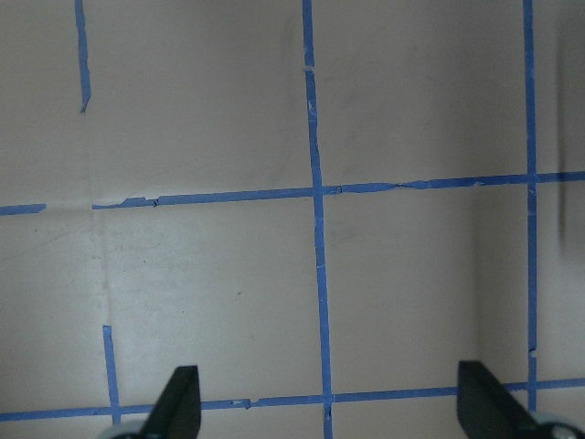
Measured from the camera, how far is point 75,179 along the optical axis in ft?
1.54

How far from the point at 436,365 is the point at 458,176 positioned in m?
0.22

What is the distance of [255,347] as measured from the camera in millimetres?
485

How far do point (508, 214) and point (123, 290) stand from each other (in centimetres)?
43.9

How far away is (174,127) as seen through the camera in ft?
1.52

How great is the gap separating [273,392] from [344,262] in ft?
0.56

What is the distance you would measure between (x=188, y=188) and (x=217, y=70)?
13.1 cm

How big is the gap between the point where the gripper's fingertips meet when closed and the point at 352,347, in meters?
0.34

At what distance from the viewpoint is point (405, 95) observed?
0.46 meters

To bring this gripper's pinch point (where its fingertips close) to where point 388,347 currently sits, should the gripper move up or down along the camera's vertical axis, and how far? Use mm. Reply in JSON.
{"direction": "down", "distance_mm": 89}

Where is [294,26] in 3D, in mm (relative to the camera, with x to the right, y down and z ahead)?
(0, -206, 455)

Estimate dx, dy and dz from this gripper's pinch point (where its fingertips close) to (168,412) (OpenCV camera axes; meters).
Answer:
(-0.046, -0.005, -0.045)

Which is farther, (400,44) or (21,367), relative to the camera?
(21,367)

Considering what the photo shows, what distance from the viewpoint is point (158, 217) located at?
18.59 inches

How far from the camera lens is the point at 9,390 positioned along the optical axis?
0.49 metres

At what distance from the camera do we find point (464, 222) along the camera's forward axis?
18.63 inches

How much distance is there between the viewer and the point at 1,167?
46.7 centimetres

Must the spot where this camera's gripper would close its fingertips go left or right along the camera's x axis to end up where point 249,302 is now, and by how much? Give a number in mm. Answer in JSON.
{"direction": "left", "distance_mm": 62}

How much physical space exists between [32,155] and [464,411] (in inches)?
19.38

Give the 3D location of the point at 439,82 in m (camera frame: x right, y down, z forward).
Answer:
(0.157, -0.148, 0.460)

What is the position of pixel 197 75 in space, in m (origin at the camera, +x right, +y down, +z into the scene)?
(-0.104, -0.156, 0.459)

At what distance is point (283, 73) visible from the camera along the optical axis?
0.46 meters

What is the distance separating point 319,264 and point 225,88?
0.22 m
